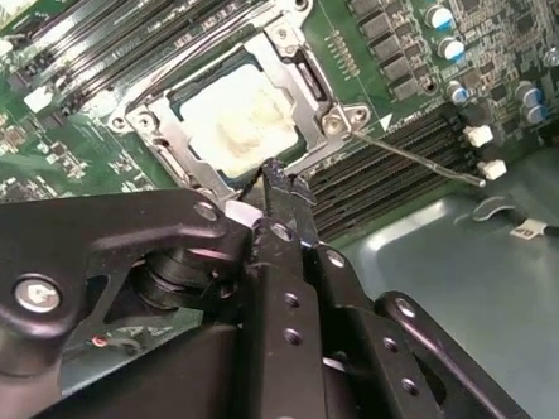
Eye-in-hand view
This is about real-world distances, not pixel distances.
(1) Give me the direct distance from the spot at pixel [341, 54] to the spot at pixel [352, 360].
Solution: roughly 15.6 cm
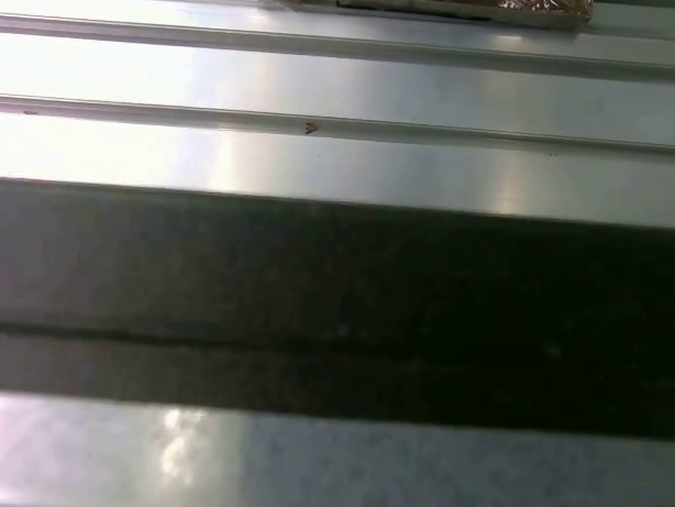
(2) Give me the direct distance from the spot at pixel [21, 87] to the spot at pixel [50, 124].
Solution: roughly 2.2 cm
